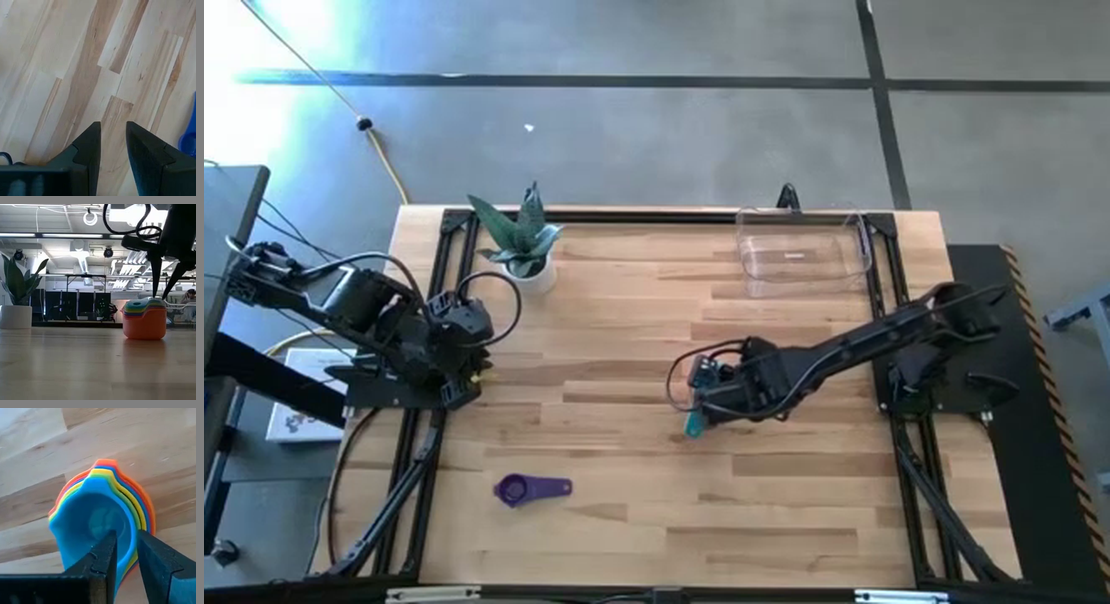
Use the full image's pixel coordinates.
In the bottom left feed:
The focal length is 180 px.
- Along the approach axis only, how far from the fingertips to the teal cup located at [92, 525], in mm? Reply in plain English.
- That'd be 44 mm.
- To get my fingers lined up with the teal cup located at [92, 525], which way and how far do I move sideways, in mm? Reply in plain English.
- Approximately 28 mm to the left.
